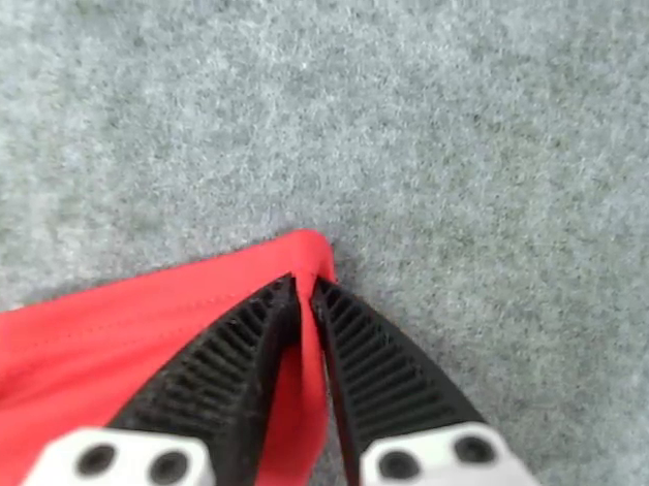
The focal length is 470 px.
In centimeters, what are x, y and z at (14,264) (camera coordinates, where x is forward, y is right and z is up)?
(12.6, -8.3, -0.6)

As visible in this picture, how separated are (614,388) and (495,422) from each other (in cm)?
3.9

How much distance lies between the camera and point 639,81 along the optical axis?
136mm

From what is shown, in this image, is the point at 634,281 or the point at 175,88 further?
the point at 634,281

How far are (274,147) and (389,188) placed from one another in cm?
3.4

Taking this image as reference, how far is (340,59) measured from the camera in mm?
127

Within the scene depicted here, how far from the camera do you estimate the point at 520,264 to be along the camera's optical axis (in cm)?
14.0

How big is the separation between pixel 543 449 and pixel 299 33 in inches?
5.66

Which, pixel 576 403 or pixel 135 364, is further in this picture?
pixel 576 403

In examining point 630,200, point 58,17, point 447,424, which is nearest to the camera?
point 447,424

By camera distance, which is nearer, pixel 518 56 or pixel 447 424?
pixel 447 424

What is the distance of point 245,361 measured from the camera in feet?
0.325

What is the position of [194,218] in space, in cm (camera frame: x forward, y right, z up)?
(12.9, -3.6, 0.7)

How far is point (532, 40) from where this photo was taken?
13.1cm

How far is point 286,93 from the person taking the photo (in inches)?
5.00

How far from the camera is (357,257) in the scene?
13.5 cm

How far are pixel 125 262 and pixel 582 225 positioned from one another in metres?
0.132

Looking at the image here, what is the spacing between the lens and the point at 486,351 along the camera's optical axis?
142mm

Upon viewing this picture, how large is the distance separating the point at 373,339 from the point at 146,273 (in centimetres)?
6.6

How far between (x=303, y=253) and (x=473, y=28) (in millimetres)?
78

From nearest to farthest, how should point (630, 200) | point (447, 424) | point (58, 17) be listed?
point (447, 424), point (58, 17), point (630, 200)

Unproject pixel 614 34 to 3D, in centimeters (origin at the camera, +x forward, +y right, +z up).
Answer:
(13.3, 8.2, 5.9)

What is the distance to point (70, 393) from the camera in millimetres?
123
